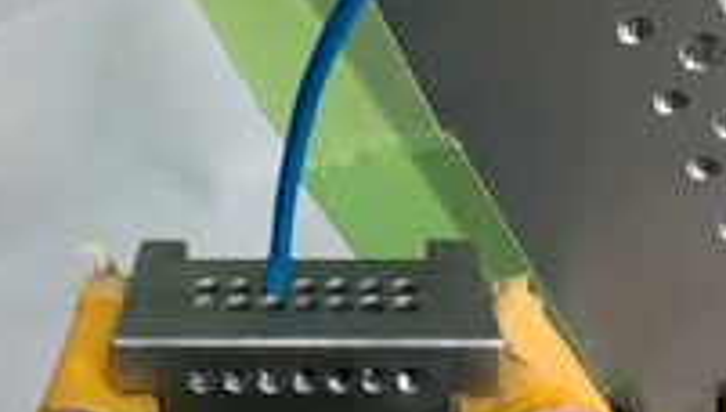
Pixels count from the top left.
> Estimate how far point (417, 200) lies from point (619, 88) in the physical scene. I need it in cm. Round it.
6cm
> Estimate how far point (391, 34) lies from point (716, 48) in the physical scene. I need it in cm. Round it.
7cm
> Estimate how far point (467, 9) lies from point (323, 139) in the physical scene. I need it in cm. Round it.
5cm
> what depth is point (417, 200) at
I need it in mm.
271mm
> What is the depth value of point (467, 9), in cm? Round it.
23cm
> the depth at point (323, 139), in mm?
263mm
